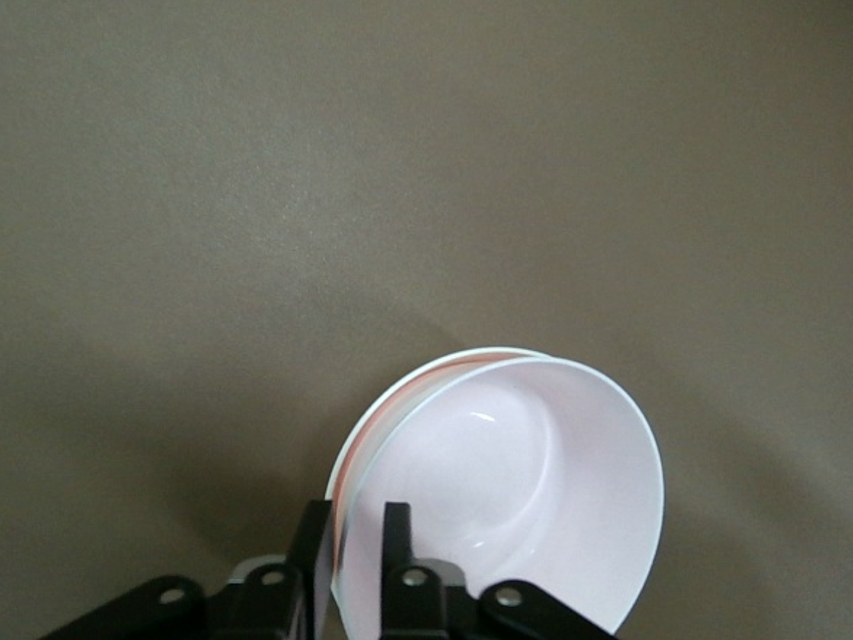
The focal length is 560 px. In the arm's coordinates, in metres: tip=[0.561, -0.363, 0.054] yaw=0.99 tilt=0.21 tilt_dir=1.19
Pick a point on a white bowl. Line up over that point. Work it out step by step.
White bowl: at (360, 456)
Spot straight below the gripper: (338, 479)
Gap right in the image: about 0.003 m
Gap up in the image: about 0.020 m
Image right, in the arm's axes = (cos(yaw), sin(yaw)) = (cos(0.99), sin(0.99)) = (0.549, 0.836)
Image up, in the arm's axes = (-sin(yaw), cos(yaw)) = (-0.836, 0.549)
Move = gap right * image right + gap up * image up = 0.003 * (0.549, 0.836) + 0.020 * (-0.836, 0.549) = (-0.015, 0.013) m
New position = tip + move = (0.561, -0.363) + (-0.015, 0.013) = (0.546, -0.350) m
Distance to move = sqrt((-0.015)^2 + 0.013^2) = 0.01985 m
Lined up before the move (within 0.02 m)? 0.01985 < 0.02, so yes
